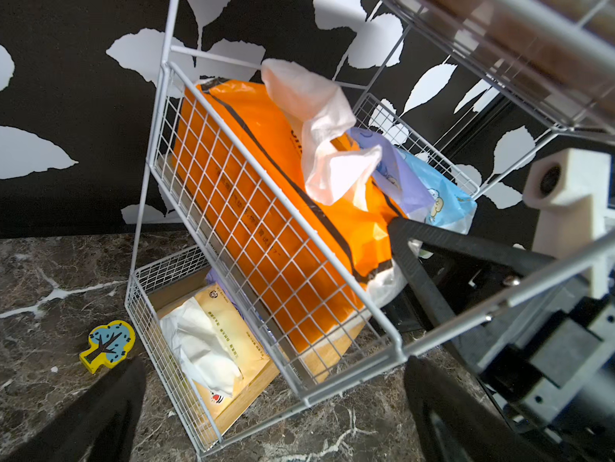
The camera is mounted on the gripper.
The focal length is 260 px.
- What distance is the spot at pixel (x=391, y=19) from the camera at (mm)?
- Roughly 370 mm.
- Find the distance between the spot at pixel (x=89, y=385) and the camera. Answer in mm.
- Roughly 267 mm.
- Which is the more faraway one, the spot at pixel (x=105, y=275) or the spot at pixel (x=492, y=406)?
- The spot at pixel (x=492, y=406).
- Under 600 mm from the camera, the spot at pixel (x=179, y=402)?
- Yes.
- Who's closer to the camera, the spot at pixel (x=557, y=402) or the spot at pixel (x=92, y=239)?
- The spot at pixel (x=557, y=402).
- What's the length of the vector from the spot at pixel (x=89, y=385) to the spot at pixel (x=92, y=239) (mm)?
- Roughly 188 mm.
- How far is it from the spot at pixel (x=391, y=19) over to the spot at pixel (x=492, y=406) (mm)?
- Roughly 747 mm.
